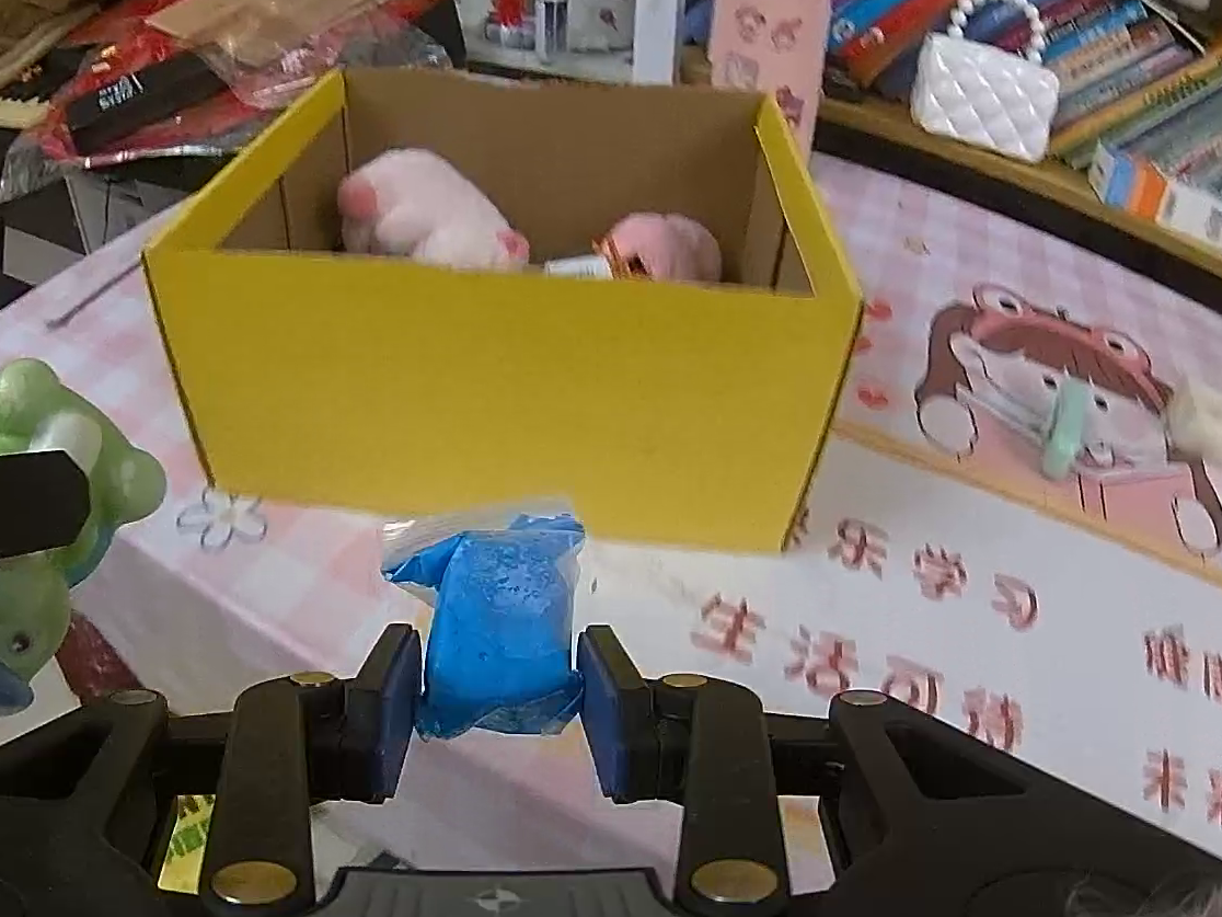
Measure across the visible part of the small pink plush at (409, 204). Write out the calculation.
True span ≈ 8.5 cm
Opposite edges: (338, 193), (505, 219)
Apparent span = sqrt((505 - 338)^2 + (219 - 193)^2) = 169 px
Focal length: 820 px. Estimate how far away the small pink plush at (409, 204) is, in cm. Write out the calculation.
Distance from the camera = focal length * true span / apparent span = 820 * 8.5 / 169 = 41.2 cm
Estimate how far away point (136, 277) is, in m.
0.48
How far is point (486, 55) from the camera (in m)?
0.82
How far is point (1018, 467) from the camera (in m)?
0.35
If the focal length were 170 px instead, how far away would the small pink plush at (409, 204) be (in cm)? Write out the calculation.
Distance from the camera = focal length * true span / apparent span = 170 * 8.5 / 169 = 8.6 cm
